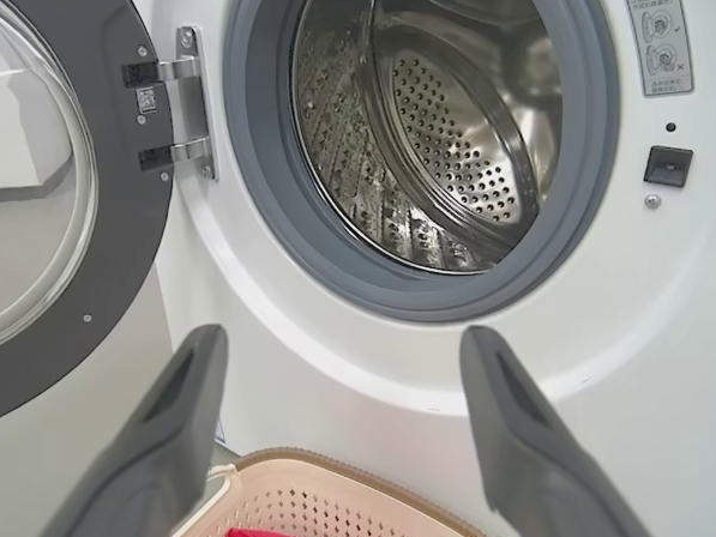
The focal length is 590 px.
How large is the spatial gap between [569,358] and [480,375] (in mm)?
370

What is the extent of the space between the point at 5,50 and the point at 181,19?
0.554 ft

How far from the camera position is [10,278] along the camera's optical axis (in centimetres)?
47.8

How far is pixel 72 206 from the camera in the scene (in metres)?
0.495

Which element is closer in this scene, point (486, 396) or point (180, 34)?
point (486, 396)

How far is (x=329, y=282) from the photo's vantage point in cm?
55.6

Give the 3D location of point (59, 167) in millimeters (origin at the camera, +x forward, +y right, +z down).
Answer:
(476, -248, -84)

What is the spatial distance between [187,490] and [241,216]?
0.527 m

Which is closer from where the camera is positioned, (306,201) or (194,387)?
(194,387)

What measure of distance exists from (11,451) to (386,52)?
77.9cm

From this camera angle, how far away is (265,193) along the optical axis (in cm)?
56.3

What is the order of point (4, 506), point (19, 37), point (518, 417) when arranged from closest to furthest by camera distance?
point (518, 417) → point (19, 37) → point (4, 506)

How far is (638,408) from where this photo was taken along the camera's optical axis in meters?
0.403

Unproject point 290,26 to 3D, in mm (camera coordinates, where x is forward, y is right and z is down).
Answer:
(555, -64, -224)

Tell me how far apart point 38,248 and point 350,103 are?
0.477 meters

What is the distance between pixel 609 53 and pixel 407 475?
39.9 centimetres

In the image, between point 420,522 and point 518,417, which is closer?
point 518,417

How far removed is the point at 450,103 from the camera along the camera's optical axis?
0.822 meters

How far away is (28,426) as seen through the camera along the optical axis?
845 millimetres

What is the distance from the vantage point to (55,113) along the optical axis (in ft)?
1.507

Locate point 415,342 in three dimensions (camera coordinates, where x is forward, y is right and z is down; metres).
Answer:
(0.524, 0.049, 0.066)

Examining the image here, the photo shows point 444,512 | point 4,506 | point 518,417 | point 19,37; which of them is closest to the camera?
point 518,417

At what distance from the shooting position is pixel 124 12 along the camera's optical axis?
0.487 meters
